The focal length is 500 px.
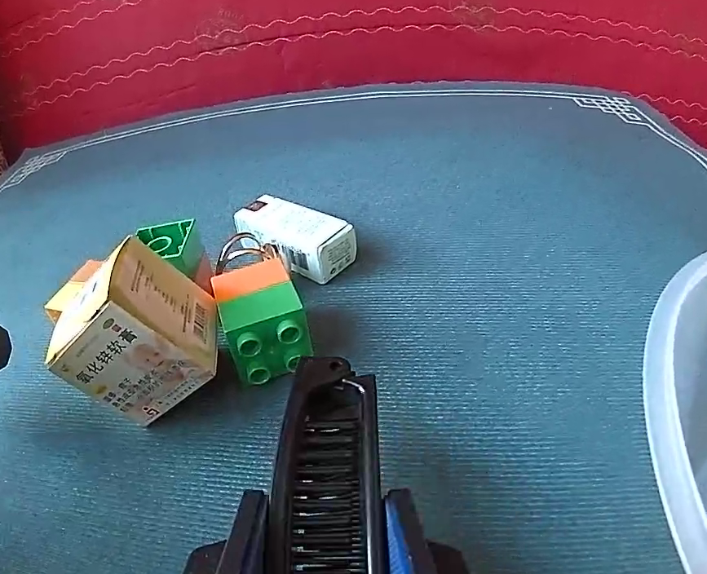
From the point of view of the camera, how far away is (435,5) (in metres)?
0.543

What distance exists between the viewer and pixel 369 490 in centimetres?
10.8

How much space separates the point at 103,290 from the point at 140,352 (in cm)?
2.6

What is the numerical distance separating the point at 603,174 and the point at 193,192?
297mm

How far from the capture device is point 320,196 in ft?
1.055

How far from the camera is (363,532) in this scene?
0.334 ft

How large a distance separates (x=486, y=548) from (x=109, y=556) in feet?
0.414

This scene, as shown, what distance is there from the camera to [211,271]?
0.785 feet

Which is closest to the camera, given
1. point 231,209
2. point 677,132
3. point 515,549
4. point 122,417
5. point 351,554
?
point 351,554

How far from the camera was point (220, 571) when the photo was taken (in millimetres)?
78

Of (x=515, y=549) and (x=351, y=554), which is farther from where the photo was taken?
(x=515, y=549)

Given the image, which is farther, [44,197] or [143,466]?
[44,197]

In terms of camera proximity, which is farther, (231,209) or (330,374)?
(231,209)

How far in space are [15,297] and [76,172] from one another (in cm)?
21.9

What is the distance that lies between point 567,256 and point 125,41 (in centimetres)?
59.8

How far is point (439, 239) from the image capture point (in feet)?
0.882

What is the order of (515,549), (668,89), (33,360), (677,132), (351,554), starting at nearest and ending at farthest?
1. (351,554)
2. (515,549)
3. (33,360)
4. (677,132)
5. (668,89)

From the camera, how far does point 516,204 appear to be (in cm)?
29.5

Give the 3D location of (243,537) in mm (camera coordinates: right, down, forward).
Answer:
(-22, 50, 90)

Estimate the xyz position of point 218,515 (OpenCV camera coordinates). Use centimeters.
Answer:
(-4.5, 7.5, 15.1)

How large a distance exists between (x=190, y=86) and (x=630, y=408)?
24.01 inches

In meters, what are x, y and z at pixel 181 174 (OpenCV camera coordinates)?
(-0.137, -0.095, 0.386)

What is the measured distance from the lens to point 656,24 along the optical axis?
52.5cm
